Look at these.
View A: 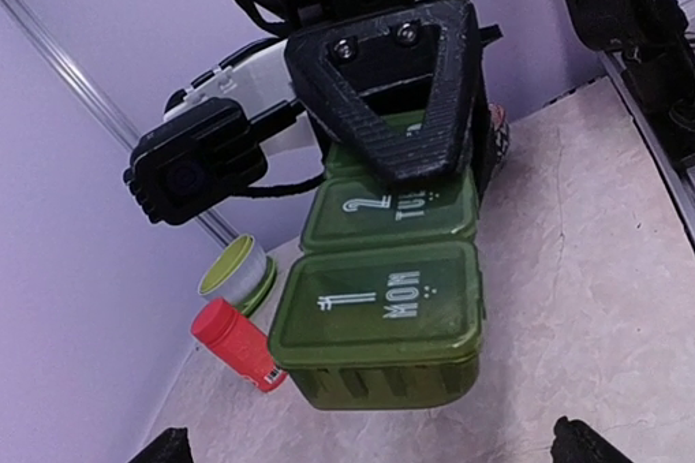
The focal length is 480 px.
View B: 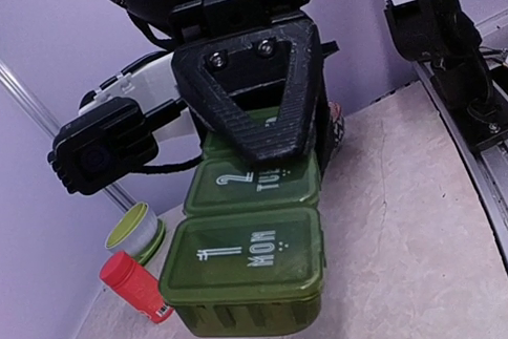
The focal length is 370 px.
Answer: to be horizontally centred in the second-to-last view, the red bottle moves right.
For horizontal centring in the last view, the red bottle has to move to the right.
